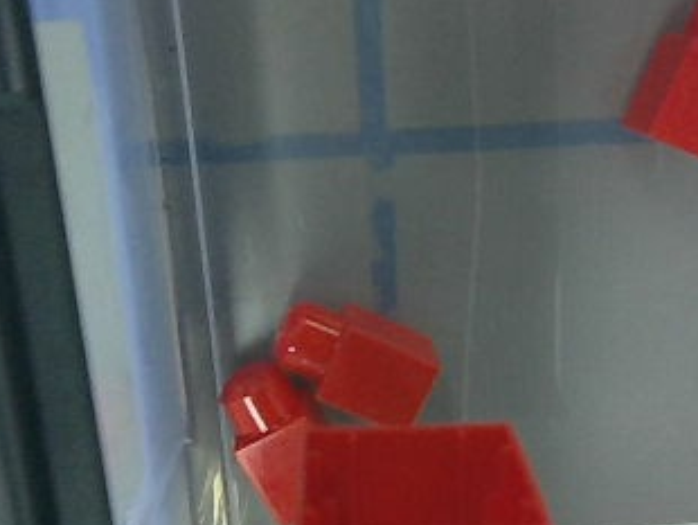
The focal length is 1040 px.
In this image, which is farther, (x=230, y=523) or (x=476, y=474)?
(x=230, y=523)

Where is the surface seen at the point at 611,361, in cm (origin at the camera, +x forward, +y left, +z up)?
(39.9, -10.0, -3.8)

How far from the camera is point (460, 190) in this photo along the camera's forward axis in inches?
14.86

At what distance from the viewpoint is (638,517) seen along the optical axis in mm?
418

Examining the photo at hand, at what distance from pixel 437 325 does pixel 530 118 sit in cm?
8.3

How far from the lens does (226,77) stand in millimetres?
363

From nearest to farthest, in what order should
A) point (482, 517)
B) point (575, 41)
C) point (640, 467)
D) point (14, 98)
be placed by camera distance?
point (482, 517) → point (14, 98) → point (575, 41) → point (640, 467)

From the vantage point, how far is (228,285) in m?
0.380

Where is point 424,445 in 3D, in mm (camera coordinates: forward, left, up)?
(163, -12, -28)

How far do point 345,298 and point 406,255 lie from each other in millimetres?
27

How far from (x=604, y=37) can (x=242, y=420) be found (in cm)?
18.6

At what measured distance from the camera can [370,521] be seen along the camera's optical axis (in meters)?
0.157

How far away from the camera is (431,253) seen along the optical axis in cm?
38.3

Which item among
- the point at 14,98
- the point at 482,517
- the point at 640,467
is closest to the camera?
the point at 482,517

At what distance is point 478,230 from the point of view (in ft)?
1.252

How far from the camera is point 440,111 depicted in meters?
0.370

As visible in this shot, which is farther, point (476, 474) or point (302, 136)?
point (302, 136)

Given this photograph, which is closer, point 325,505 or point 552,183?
point 325,505

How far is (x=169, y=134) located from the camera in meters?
0.365

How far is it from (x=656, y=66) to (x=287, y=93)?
128mm

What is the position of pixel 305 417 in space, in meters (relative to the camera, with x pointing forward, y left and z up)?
(0.375, 0.016, -0.056)

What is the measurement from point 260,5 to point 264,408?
0.142 metres

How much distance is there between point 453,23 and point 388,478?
23.5 cm
